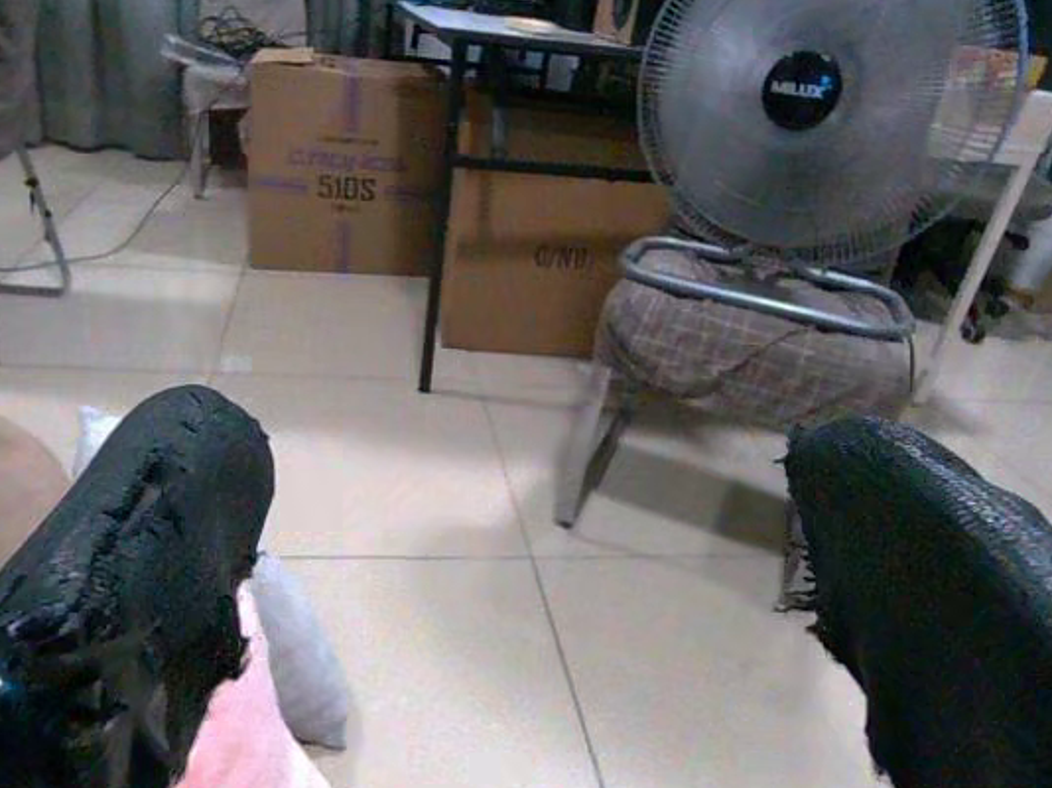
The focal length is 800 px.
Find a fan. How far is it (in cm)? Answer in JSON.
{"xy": [836, 79], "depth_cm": 99.6}
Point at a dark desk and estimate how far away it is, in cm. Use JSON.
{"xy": [517, 40], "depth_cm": 128.2}
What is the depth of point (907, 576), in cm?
7.8
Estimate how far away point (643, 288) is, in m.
1.104
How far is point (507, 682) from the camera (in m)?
0.992
